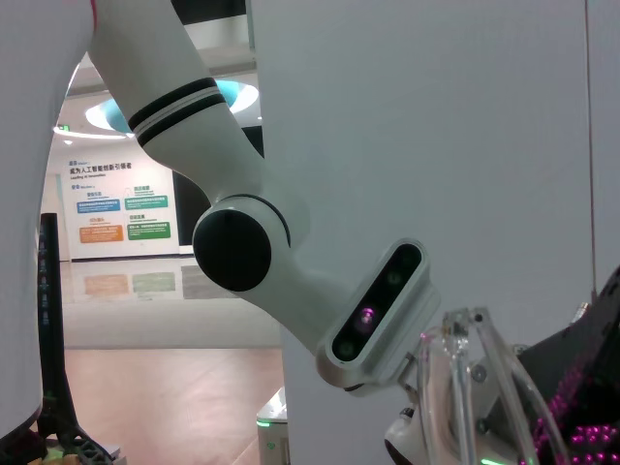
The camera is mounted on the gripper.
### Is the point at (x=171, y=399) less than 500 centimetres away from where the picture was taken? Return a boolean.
true

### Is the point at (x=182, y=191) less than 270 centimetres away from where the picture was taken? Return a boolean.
false

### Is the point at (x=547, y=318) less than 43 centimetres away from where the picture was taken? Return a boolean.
false

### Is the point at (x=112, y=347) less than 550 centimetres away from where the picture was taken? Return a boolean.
true

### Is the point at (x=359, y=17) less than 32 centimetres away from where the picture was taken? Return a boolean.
false

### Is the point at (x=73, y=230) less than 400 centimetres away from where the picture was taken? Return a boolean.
false

